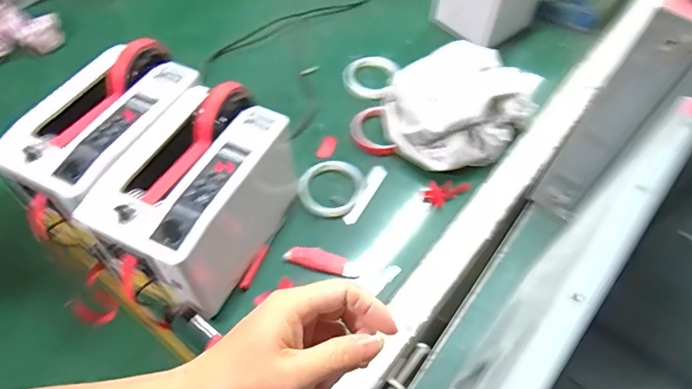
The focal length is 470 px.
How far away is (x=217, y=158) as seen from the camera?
511 millimetres

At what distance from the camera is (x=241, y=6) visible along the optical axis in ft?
3.180

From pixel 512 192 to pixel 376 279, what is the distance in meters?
0.232

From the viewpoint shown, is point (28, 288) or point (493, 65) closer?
point (493, 65)

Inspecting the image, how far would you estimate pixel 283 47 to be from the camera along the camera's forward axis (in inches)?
33.44

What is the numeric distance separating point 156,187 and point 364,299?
0.326 m

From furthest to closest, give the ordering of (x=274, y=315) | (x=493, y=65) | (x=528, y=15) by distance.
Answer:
(x=528, y=15), (x=493, y=65), (x=274, y=315)

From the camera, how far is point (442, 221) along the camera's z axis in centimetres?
63.2

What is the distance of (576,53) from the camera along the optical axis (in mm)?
844

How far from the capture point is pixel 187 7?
961 mm

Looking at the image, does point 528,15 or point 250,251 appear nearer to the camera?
point 250,251

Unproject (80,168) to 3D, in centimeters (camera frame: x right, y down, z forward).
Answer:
(-28.4, -2.7, 50.4)

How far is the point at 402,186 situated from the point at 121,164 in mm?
359

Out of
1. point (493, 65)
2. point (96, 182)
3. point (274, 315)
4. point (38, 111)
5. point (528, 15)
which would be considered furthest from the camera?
point (528, 15)

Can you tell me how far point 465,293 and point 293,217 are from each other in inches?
9.82

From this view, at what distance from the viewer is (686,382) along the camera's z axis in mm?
498

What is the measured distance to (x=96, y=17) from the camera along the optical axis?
89.0cm

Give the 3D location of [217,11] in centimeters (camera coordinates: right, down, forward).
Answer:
(-26.3, -37.5, 96.8)

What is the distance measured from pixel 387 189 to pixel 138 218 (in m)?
0.330

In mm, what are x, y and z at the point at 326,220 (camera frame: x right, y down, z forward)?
(-26, 36, 643)

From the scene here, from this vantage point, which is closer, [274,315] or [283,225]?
[274,315]

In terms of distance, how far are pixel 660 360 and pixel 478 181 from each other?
30.3 centimetres

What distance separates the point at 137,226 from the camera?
468 mm
